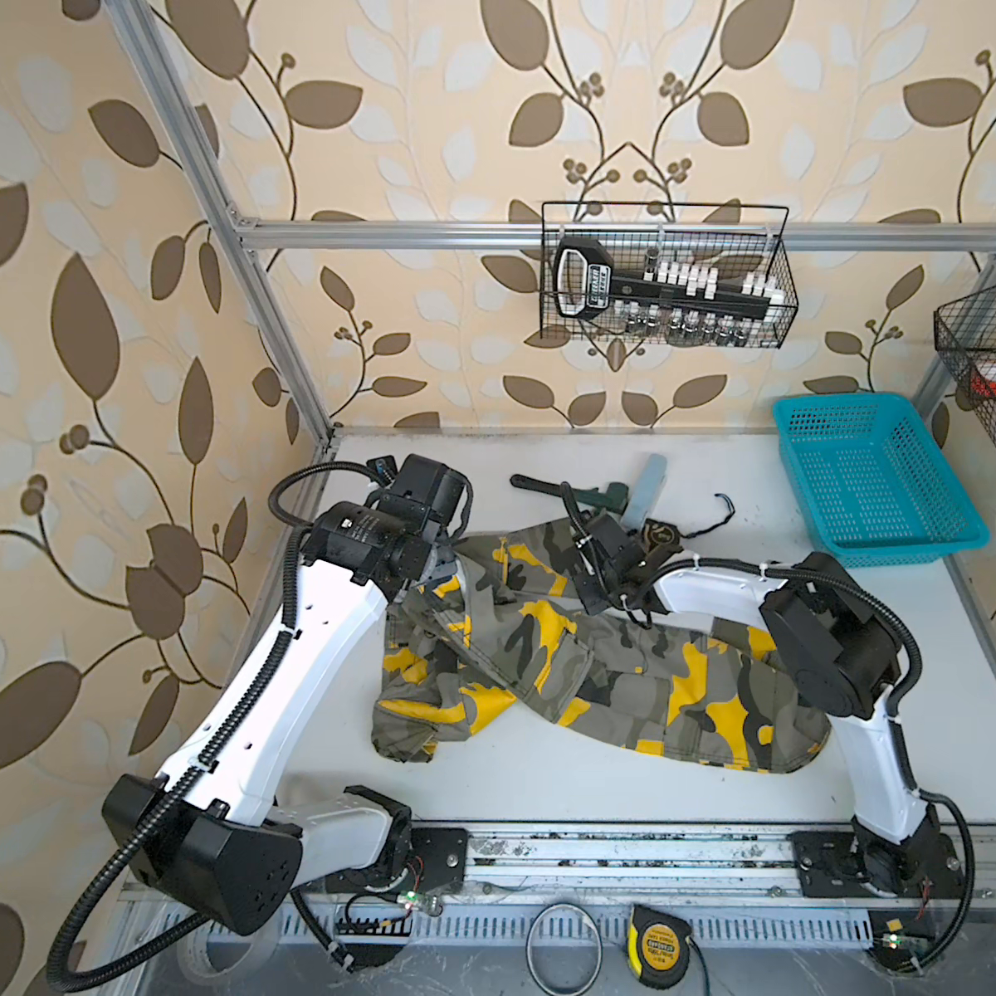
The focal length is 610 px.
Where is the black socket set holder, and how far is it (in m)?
(588, 278), 0.859 m
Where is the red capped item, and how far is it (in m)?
(993, 379), 0.821 m
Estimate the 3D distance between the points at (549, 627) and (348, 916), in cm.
41.9
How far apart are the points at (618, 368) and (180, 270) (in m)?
0.703
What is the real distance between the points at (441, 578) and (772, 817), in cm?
53.2
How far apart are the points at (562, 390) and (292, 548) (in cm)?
76.8
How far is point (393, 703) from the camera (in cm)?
81.3
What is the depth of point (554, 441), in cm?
122.2
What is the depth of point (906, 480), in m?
1.127
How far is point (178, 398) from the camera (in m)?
0.840
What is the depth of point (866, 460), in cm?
118.2
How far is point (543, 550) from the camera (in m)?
1.052
